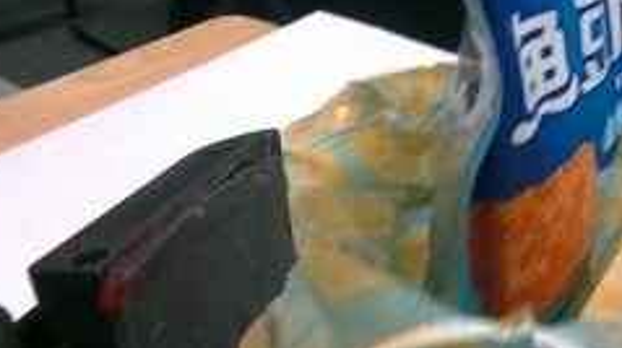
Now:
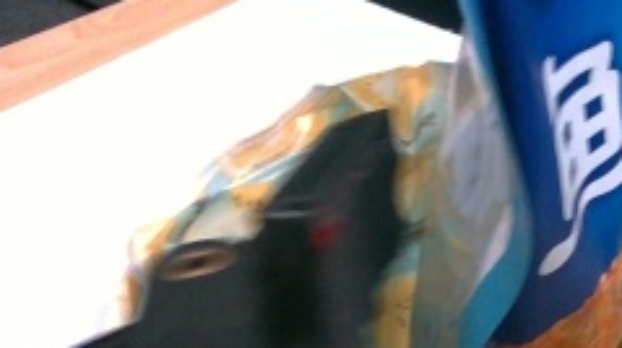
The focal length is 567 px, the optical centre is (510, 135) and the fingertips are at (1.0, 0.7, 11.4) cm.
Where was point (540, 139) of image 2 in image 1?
[509, 58]
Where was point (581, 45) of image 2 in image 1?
[536, 10]
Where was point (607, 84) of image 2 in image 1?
[555, 38]
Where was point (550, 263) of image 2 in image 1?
[517, 137]
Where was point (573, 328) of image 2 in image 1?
[539, 203]
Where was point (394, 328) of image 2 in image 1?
[414, 264]
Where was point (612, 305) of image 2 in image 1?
[570, 201]
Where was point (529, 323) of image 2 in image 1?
[506, 182]
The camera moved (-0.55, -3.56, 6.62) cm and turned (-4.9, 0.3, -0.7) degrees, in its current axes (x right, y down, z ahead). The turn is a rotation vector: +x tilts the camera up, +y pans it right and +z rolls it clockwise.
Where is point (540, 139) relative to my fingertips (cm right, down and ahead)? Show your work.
Same point in image 1: (509, 58)
Lens distortion: small
Corrected for the turn = (509, 58) rotated by (4.9, -0.3, 0.7) degrees = (507, 8)
Shift in y = 8 - 139 = -131 px
Pixels from centre = 8 - 135 = -127 px
Depth = (focal length × move down - pixels from centre × move ahead) / shift = (567 × (-3.56) - (-127) × 6.62) / (-131) = (-2018.52 - (-840.74)) / (-131) = -1177.78 / (-131) = 9.0 cm
Right of the camera = (x - centre x) × depth / focal length = (540 - 510) × 9.0 / 567 = 0.5 cm
Down from the camera = (y - centre y) × depth / focal length = (139 - 135) × 9.0 / 567 = 0.1 cm
From the fingertips = (right, down, depth) - fingertips = (0.5, 0.1, 9.0) - (1.0, 0.7, 11.4) = (-0.5, -0.6, -2.4) cm
Would the fingertips close on that exact spot? maybe
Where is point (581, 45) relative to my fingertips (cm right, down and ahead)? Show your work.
Same point in image 1: (536, 10)
Lens distortion: small
Corrected for the turn = (536, 10) rotated by (4.9, -0.3, 0.7) degrees = (535, -42)
Shift in y = -42 - 45 = -87 px
Pixels from centre = -42 - 135 = -177 px
Depth = (focal length × move down - pixels from centre × move ahead) / shift = (567 × (-3.56) - (-177) × 6.62) / (-87) = (-2018.52 - (-1171.74)) / (-87) = -846.78 / (-87) = 9.7 cm
Right of the camera = (x - centre x) × depth / focal length = (581 - 510) × 9.7 / 567 = 1.2 cm
Down from the camera = (y - centre y) × depth / focal length = (45 - 135) × 9.7 / 567 = -1.5 cm
From the fingertips = (right, down, depth) - fingertips = (1.2, -1.5, 9.7) - (1.0, 0.7, 11.4) = (0.2, -2.2, -1.7) cm
Would the fingertips close on that exact spot? no
